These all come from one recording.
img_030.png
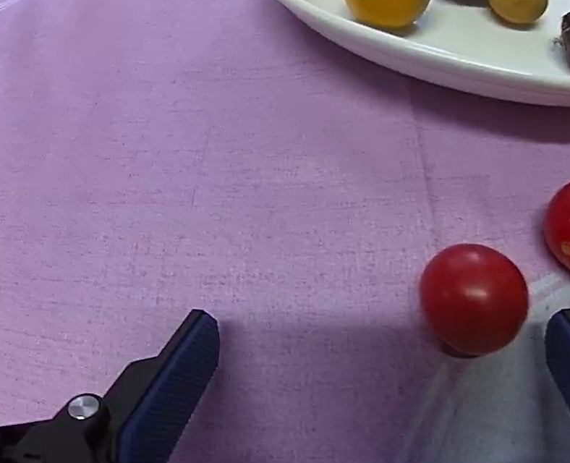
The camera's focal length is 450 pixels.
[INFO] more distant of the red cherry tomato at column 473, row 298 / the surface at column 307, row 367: The surface at column 307, row 367.
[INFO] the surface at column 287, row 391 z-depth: 0.119 m.
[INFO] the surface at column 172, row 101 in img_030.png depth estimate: 0.180 m.
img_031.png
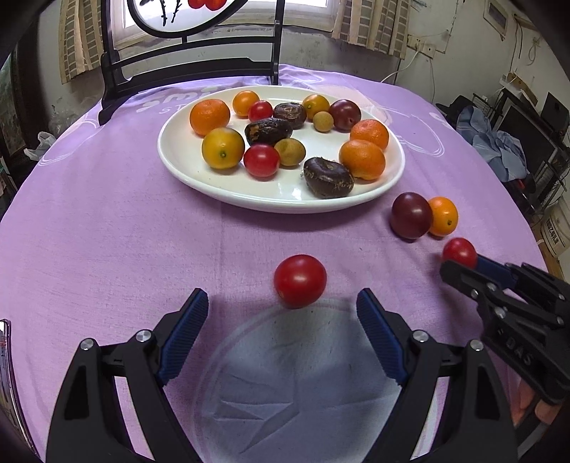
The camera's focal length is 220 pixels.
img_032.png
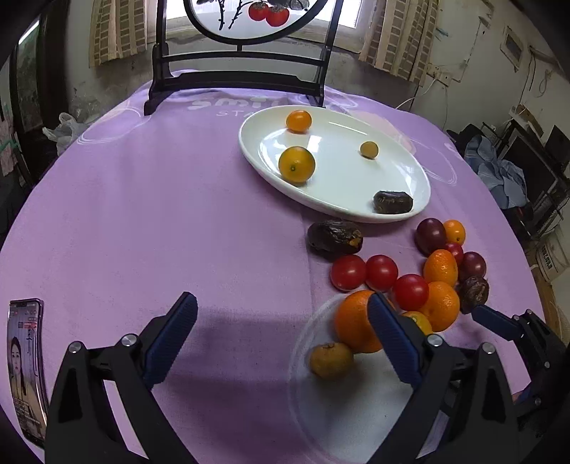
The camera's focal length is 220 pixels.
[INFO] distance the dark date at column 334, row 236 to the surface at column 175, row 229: 0.136 m.
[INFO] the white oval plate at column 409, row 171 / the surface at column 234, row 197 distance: 0.249 m.
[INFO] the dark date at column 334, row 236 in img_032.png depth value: 0.158 m.
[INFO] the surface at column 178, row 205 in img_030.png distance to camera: 0.154 m.
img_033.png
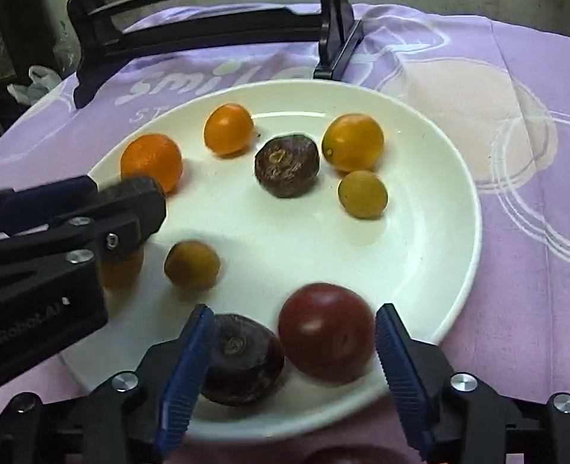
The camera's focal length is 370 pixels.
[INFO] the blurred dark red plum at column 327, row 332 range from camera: 0.130 m.
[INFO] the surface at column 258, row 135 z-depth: 0.273 m.
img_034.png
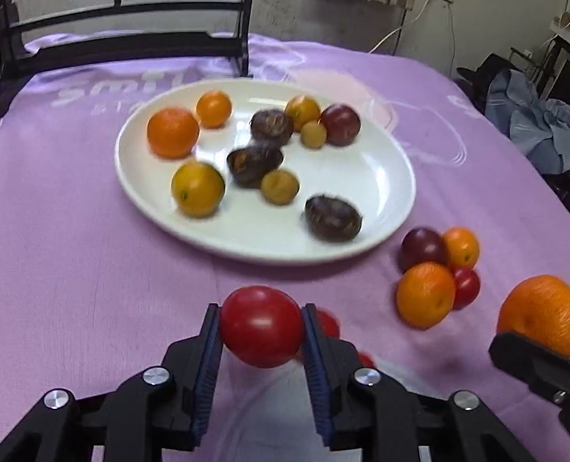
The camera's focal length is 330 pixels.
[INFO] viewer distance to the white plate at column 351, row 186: 0.294 m.
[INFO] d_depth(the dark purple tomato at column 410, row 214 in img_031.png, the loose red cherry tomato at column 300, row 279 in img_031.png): 0.030 m.
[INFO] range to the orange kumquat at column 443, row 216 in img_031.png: 0.154 m.
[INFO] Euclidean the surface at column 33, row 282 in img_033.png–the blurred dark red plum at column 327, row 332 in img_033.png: 0.099 m.
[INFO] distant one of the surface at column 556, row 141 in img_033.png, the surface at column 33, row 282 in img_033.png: The surface at column 556, row 141 in img_033.png.
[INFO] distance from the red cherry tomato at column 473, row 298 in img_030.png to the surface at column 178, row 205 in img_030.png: 0.102 m.
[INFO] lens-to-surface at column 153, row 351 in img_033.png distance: 0.091 m.
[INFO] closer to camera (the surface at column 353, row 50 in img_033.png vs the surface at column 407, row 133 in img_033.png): The surface at column 407, row 133 in img_033.png.
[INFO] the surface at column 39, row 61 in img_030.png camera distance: 0.216 m.
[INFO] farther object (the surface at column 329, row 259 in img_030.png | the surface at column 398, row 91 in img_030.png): The surface at column 398, row 91 in img_030.png.
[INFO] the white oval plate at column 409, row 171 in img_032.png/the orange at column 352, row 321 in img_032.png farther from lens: The white oval plate.
